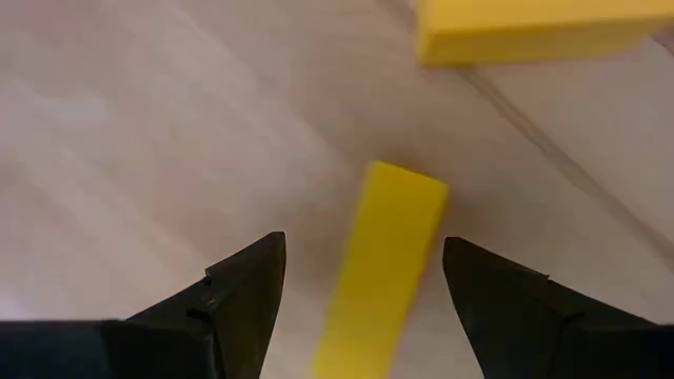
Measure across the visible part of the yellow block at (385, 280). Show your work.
True size ≈ 2.5 cm
Edges: (341, 267), (416, 290)
Size in the image = √((416 − 341)² + (290 − 267)²) = 78 px
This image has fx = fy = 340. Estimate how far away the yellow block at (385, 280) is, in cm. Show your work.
Distance = focal length × true size ÷ size in the image = 340 × 2.5 ÷ 78 = 10.9 cm
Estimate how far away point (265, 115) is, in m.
0.121
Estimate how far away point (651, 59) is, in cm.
10.4
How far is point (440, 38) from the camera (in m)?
0.089
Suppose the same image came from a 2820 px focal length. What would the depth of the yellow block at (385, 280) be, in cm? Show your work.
Distance = focal length × true size ÷ size in the image = 2820 × 2.5 ÷ 78 = 90.4 cm
